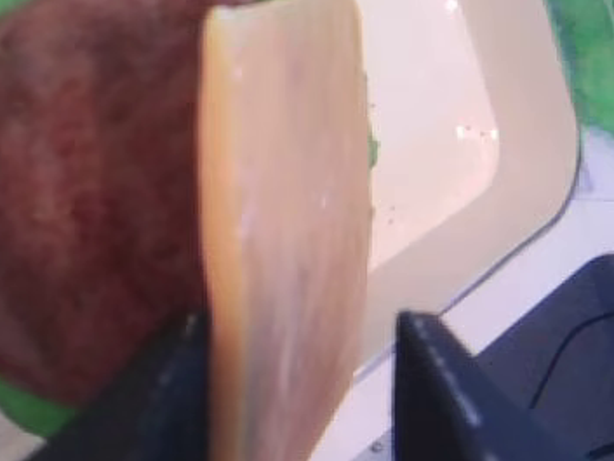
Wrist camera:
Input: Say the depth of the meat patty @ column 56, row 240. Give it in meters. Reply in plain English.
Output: Measured from the camera, the meat patty @ column 56, row 240 is 0.144 meters away.
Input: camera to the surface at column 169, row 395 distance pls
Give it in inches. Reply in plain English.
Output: The distance from the camera to the surface at column 169, row 395 is 3.9 inches.
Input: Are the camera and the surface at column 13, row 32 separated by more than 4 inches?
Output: Yes
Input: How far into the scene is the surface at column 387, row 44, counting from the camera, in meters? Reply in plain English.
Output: The camera sees the surface at column 387, row 44 at a depth of 0.249 meters.
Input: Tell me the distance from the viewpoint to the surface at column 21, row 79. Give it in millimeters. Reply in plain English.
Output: In this image, the depth of the surface at column 21, row 79 is roughly 135 millimeters.
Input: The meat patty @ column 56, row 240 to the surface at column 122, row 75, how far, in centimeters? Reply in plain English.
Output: A straight line from the meat patty @ column 56, row 240 to the surface at column 122, row 75 would be 3.0 centimeters long.
